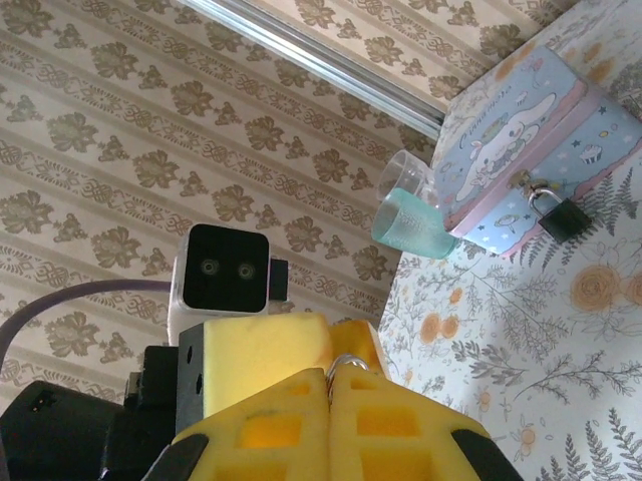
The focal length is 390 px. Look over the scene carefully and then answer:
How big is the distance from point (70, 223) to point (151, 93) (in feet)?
0.83

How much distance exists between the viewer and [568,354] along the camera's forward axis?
307 millimetres

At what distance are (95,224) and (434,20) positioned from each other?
0.61 meters

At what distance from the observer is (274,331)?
10.8 centimetres

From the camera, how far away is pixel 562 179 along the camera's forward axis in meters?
0.35

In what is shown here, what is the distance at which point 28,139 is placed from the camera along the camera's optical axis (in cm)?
59.5

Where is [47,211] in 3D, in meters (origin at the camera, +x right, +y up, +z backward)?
(-0.420, 0.043, -0.589)

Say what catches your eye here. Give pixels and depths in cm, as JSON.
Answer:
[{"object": "small black padlock", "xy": [564, 217], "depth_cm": 34.0}]

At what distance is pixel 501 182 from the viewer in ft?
1.16

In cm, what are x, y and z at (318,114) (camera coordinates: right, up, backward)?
(-1.0, 23.9, -74.6)

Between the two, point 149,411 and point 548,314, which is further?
point 548,314

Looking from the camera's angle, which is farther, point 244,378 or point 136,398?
point 136,398

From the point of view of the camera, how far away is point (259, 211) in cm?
68.6

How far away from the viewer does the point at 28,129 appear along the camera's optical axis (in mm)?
598

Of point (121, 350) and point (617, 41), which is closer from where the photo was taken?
point (617, 41)

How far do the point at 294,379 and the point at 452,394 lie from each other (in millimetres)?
381

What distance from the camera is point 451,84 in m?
0.71
